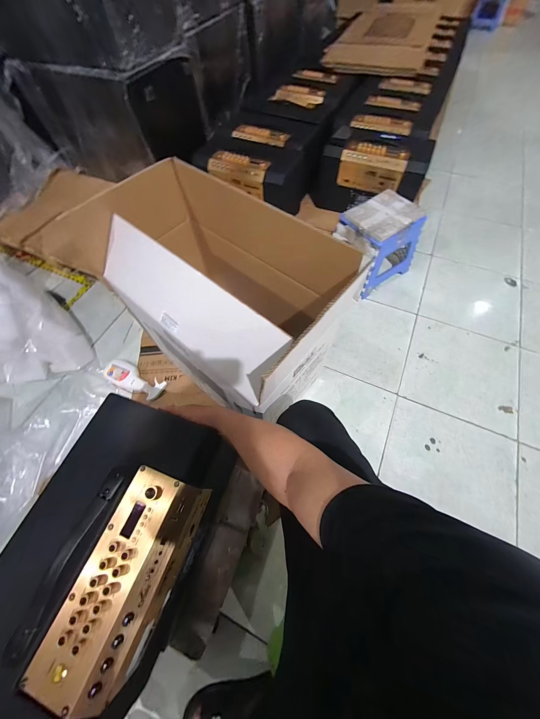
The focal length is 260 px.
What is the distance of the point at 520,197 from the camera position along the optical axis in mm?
1451

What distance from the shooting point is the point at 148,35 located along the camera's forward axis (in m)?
0.979

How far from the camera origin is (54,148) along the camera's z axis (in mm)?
1405

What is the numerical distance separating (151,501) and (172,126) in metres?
1.442

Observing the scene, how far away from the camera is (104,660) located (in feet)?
1.149

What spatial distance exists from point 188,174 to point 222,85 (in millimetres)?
1335

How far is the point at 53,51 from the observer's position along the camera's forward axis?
1016mm

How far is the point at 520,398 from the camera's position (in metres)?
0.937

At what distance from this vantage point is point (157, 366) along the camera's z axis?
40.32 inches

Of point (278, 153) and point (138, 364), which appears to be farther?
point (278, 153)

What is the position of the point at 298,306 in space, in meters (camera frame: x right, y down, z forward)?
(0.080, -0.151, 0.733)

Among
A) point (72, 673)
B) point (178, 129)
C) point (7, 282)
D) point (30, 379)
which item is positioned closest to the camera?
point (72, 673)

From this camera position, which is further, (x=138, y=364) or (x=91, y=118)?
(x=91, y=118)

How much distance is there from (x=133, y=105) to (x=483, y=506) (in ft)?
6.138

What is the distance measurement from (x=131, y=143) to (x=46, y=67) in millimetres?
345

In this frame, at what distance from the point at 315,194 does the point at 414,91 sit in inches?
31.71

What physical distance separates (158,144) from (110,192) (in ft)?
2.592

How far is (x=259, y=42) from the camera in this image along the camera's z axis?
1573 mm

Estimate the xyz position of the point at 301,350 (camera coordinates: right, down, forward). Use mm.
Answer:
(65, -20, 536)

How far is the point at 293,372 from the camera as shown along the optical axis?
57.6cm

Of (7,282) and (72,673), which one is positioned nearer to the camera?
(72,673)

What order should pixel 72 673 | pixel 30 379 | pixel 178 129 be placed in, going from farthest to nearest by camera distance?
pixel 178 129, pixel 30 379, pixel 72 673

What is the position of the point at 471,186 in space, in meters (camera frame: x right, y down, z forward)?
(1.254, -1.080, 1.605)
